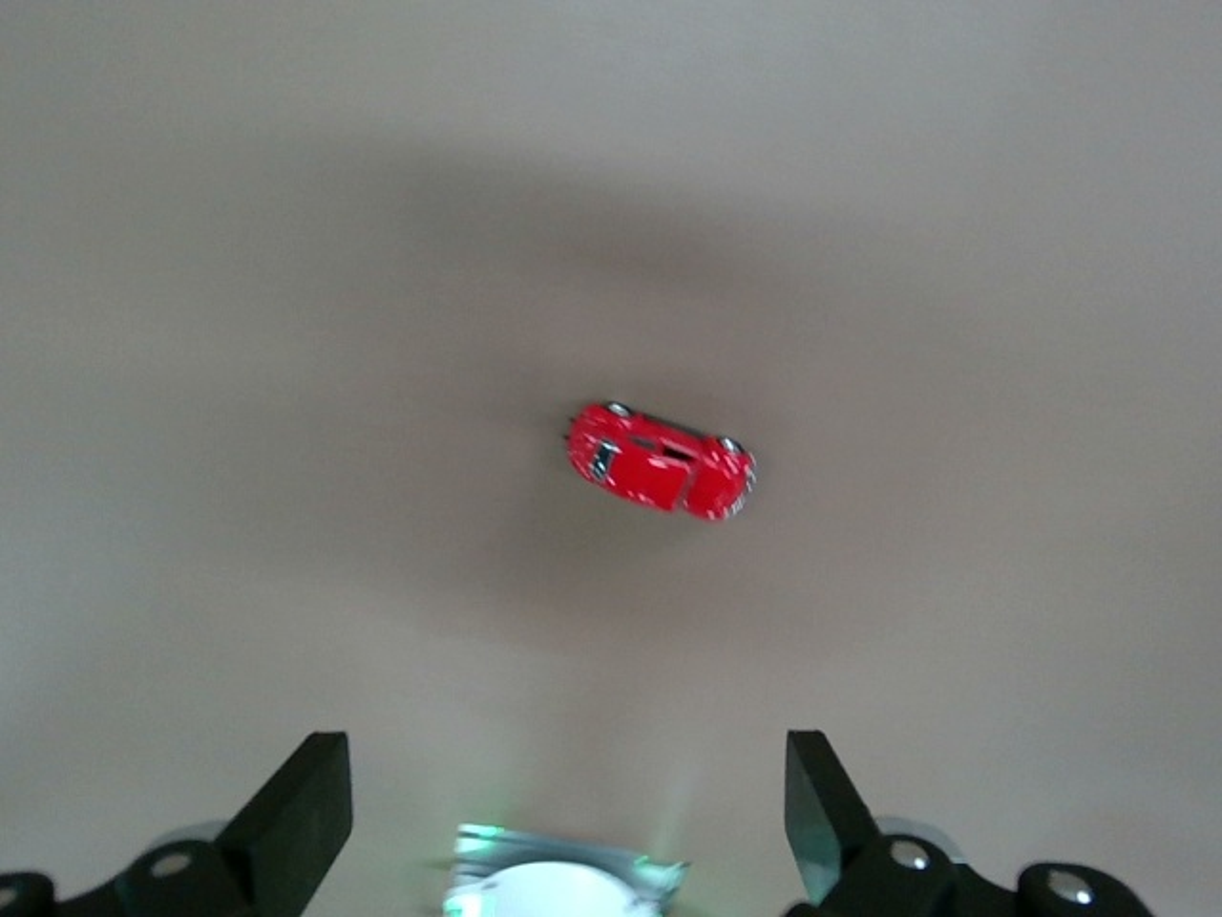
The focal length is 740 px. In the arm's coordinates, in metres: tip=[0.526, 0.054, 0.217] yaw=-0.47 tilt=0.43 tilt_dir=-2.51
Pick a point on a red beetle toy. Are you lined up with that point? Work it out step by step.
Red beetle toy: pixel (661, 461)
Going straight down, the gripper lands at: (684, 397)
Error right in the picture ≈ -0.008 m
Error up in the picture ≈ -0.022 m
Picture right, in the arm's axes = (cos(yaw), sin(yaw)) = (cos(-0.47), sin(-0.47)) = (0.892, -0.453)
Picture up, in the arm's axes = (-sin(yaw), cos(yaw)) = (0.453, 0.892)
Move = error right × picture right + error up × picture up = -0.008 × (0.892, -0.453) + (-0.022) × (0.453, 0.892) = (-0.017, -0.016) m
New position = tip + move = (0.526, 0.054) + (-0.017, -0.016) = (0.509, 0.038) m
Distance to move = √((-0.017)² + (-0.016)²) = 0.023 m
Lined up (within 0.02 m)? 0.023 ≥ 0.02, so no
